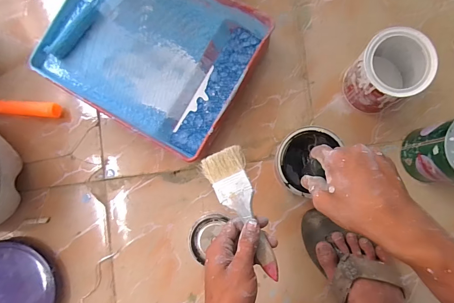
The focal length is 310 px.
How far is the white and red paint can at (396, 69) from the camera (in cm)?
50.9
